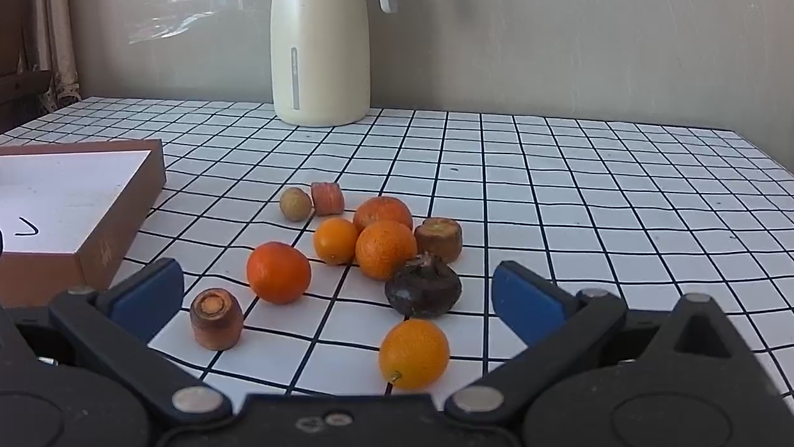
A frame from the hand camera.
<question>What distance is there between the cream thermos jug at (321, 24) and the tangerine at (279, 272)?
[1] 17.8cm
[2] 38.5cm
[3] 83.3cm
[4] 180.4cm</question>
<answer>[2] 38.5cm</answer>
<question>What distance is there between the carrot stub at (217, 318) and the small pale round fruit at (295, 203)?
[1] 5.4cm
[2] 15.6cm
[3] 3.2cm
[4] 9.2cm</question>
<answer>[2] 15.6cm</answer>
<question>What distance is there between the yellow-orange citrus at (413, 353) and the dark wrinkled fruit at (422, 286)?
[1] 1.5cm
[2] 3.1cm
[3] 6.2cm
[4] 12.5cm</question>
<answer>[3] 6.2cm</answer>
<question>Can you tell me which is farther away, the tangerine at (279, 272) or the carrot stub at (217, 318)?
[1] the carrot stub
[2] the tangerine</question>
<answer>[2] the tangerine</answer>
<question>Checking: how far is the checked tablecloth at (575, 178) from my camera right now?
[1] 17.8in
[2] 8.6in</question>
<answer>[1] 17.8in</answer>
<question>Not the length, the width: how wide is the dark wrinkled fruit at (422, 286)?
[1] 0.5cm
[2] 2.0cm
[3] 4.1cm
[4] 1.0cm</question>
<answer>[3] 4.1cm</answer>
